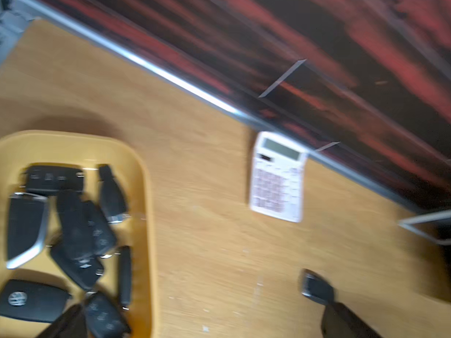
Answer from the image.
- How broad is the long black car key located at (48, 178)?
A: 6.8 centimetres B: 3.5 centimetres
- B: 3.5 centimetres
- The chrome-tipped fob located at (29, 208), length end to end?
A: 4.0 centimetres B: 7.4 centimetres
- B: 7.4 centimetres
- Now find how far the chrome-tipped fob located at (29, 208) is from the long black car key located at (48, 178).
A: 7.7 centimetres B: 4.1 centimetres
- B: 4.1 centimetres
